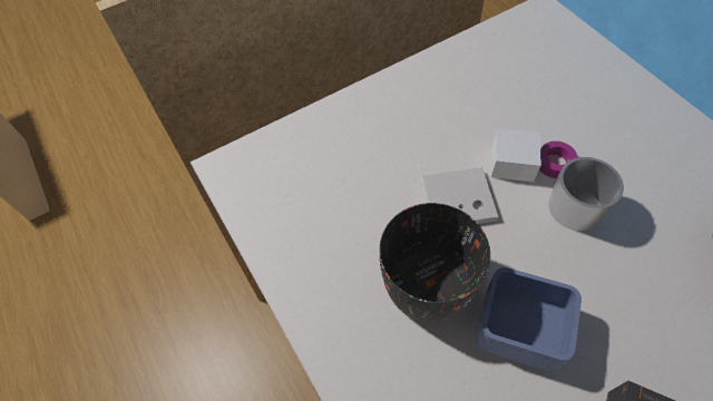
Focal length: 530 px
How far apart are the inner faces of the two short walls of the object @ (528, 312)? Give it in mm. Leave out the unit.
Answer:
90
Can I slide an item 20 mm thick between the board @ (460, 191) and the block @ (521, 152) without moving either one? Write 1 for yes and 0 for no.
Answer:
0
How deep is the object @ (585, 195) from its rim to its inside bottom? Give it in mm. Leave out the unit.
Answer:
61
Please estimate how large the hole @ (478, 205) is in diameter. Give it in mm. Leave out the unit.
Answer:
16
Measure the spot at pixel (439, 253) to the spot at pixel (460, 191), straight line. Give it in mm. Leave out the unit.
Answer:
98
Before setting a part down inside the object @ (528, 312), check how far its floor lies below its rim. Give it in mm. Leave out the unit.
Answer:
45
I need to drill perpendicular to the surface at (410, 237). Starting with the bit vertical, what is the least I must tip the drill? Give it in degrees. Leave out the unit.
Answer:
81
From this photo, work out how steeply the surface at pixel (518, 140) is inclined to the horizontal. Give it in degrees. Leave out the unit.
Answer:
0
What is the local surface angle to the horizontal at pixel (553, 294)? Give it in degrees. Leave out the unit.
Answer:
90
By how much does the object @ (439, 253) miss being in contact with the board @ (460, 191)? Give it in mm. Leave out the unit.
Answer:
20
